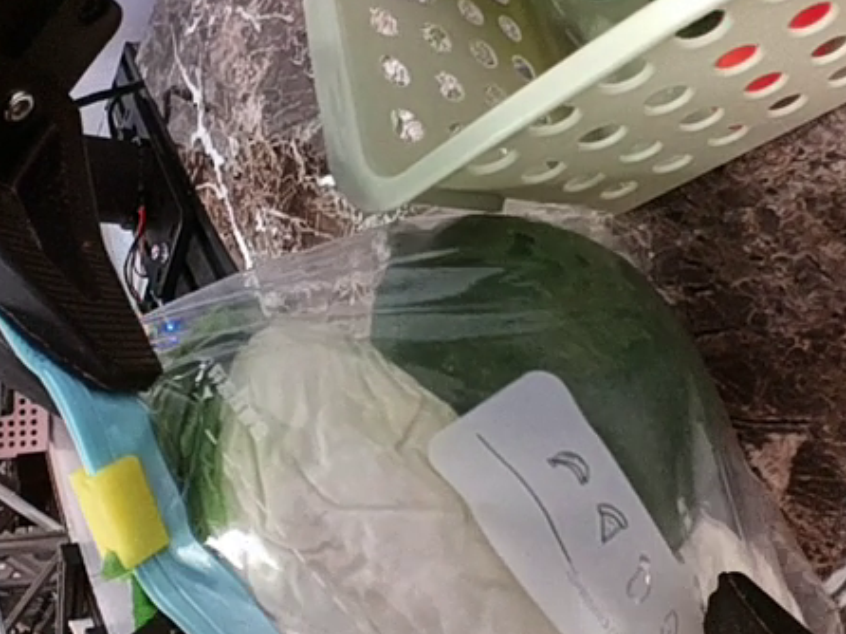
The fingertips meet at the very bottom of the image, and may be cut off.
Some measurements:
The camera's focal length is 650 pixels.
How far past the fingertips, in the pointing direction, is the pale lattice basket seen at (467, 97)? Answer: 9 centimetres.
For a straight-on approach to the pale lattice basket seen at (467, 97), what lateral and vertical repositioning does the gripper need first? Answer: Left 0 centimetres and up 6 centimetres.
